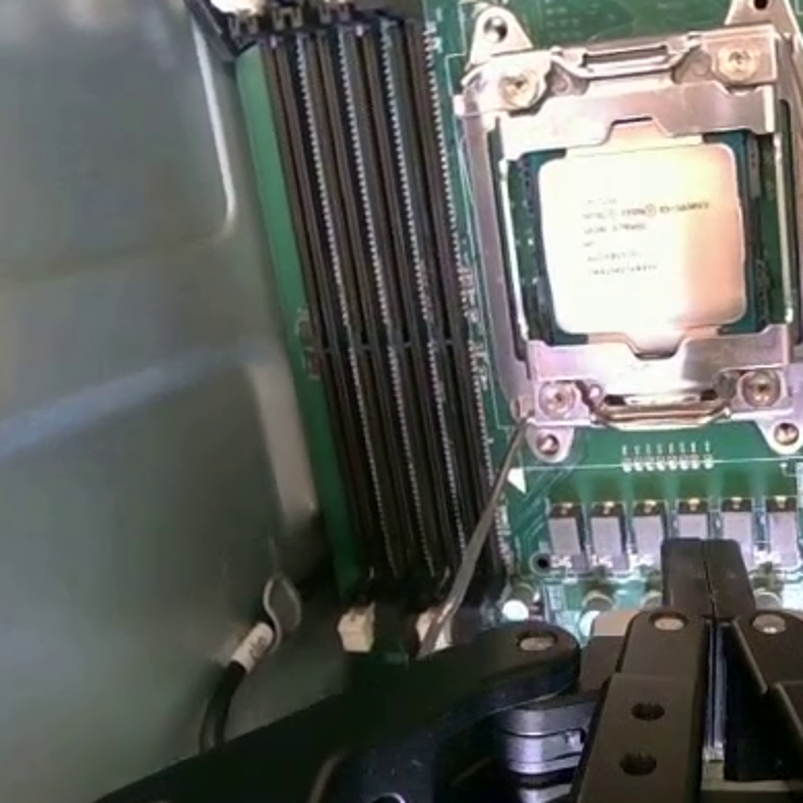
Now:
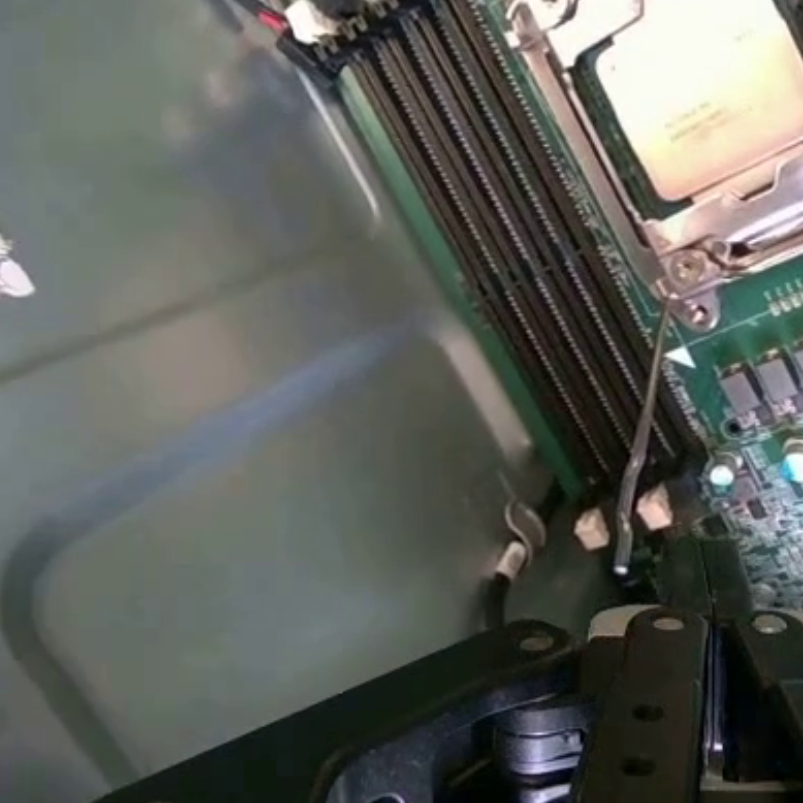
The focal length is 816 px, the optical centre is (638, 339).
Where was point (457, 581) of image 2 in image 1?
[186, 668]
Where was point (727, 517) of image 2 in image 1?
hidden
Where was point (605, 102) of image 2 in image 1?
[535, 207]
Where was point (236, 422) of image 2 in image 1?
out of view
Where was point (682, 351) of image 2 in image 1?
[518, 473]
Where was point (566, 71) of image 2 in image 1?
[505, 161]
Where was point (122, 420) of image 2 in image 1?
out of view
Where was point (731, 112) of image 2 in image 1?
[659, 271]
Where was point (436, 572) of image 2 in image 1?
[166, 657]
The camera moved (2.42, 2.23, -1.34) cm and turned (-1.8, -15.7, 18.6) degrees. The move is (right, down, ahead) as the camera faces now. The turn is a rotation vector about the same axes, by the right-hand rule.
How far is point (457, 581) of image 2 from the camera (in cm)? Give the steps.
Match in image 1: (186, 668)
Lens distortion: small
Without the rotation = (186, 668) rotated by (1.8, 15.7, -18.6) degrees = (553, 693)
Disparity in y = 693 - 581 = 112 px
Pixels from centre = 693 - 339 = 354 px
Depth = (focal length * move down - pixels from centre * move ahead) / disparity = (816 * 2.23 - 354 * (-1.34)) / 112 = (1819.68 - (-474.36)) / 112 = 2294.04 / 112 = 20.5 cm
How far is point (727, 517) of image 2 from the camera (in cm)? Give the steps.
Match in image 1: hidden, so can't triangulate
Depth by eye ≈ 22.7 cm
